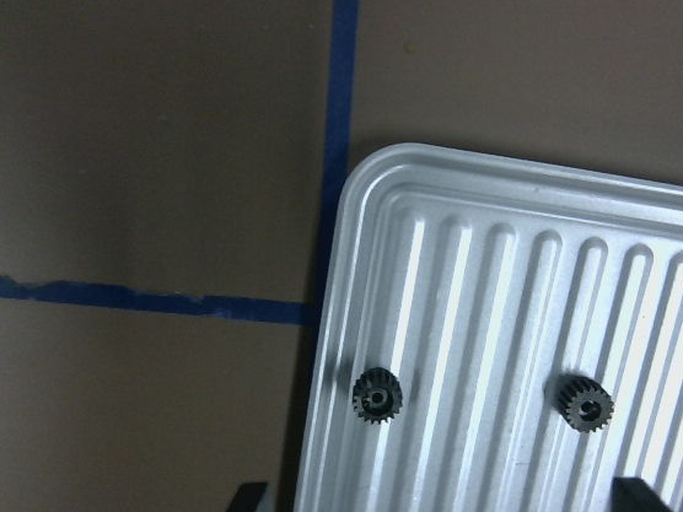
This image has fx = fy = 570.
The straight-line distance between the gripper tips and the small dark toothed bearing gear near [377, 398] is 3.3 in.
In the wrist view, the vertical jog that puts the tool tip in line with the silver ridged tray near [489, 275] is 2.1 in up.
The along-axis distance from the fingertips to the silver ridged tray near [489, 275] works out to 3.5 in.
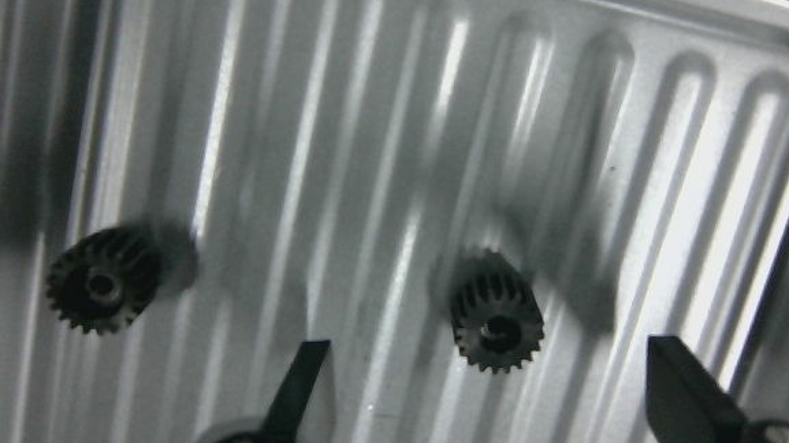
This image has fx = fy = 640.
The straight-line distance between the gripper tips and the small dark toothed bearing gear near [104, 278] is 3.6 in.
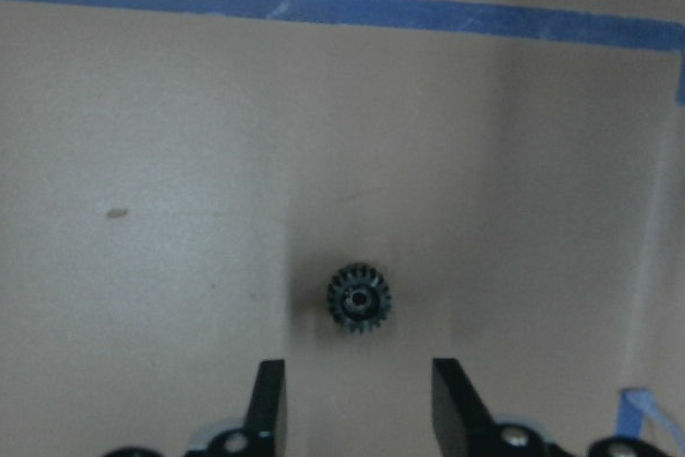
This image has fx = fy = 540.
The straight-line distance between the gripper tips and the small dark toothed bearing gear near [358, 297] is 1.3 in.
